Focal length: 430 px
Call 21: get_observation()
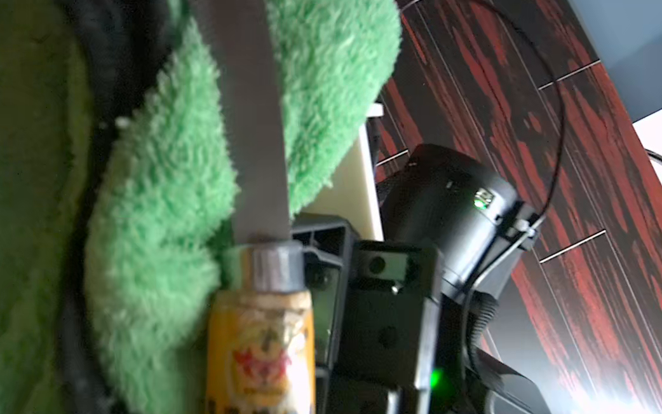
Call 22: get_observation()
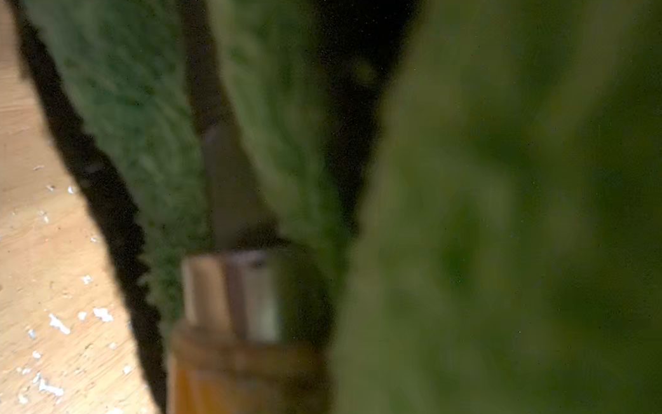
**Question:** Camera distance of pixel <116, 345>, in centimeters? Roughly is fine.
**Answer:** 21

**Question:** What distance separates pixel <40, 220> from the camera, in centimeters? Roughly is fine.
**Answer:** 20

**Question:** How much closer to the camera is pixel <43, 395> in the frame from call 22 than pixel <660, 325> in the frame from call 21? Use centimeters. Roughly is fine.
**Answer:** 55

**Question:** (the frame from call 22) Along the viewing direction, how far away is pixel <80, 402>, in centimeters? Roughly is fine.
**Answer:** 19

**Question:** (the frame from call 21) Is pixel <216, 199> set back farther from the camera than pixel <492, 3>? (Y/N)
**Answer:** N

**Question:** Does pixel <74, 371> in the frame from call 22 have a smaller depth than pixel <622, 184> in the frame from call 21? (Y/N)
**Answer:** Y

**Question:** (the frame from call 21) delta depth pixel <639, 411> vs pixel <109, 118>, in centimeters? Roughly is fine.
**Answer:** 63

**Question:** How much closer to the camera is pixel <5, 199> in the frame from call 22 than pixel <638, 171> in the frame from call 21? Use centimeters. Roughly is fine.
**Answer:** 58

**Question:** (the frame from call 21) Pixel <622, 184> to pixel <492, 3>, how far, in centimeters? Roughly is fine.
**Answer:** 33

